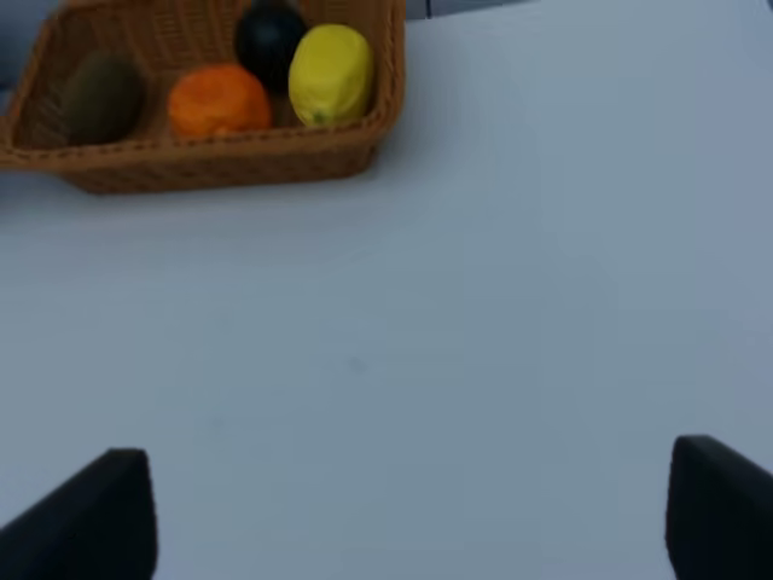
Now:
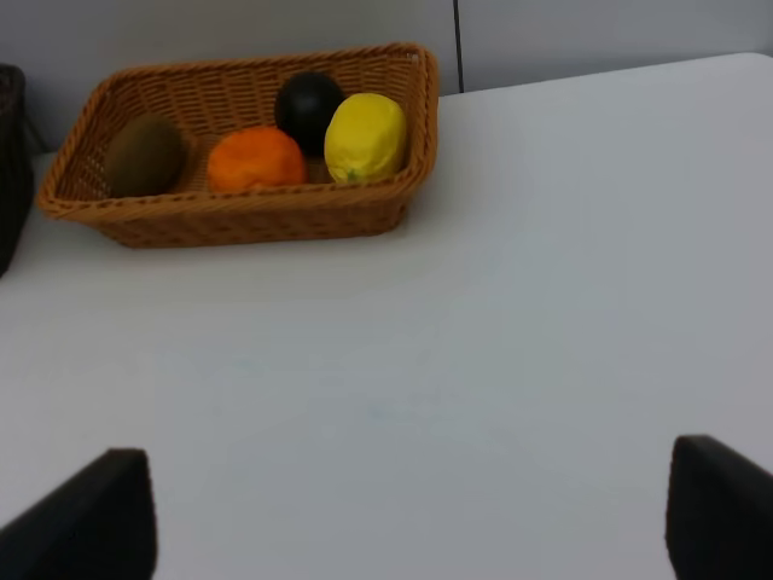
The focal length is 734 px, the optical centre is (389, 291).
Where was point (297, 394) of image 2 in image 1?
[273, 344]
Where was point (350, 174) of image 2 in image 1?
[317, 116]
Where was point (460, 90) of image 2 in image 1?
[428, 12]
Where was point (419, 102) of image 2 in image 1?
[385, 34]
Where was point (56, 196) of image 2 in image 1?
[14, 144]
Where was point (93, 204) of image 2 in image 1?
[53, 154]
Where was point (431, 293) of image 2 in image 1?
[403, 237]
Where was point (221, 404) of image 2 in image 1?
[198, 356]
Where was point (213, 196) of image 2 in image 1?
[176, 143]
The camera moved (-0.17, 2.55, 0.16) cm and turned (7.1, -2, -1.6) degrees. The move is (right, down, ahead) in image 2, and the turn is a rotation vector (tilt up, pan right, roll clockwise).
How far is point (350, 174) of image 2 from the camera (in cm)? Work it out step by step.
Match in image 1: (317, 116)
Lens distortion: small
Corrected for the turn = (317, 116) rotated by (-7.1, 2, 1.6) degrees = (348, 209)
Disparity in y = 209 − 174 = 35 px
Pixels from centre = 209 − 291 = -82 px
Depth = (focal length × move down − pixels from centre × move ahead) / disparity = (734 × 2.55 − (-82) × 0.16) / 35 = (1871.7 − (-13.12)) / 35 = 1884.82 / 35 = 53.9 cm
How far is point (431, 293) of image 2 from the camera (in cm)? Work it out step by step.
Match in image 1: (403, 237)
Lens distortion: small
Corrected for the turn = (403, 237) rotated by (-7.1, 2, 1.6) degrees = (429, 329)
Disparity in y = 329 − 293 = 36 px
Pixels from centre = 329 − 291 = 38 px
Depth = (focal length × move down − pixels from centre × move ahead) / disparity = (734 × 2.55 − 38 × 0.16) / 36 = (1871.7 − 6.08) / 36 = 1865.62 / 36 = 51.8 cm
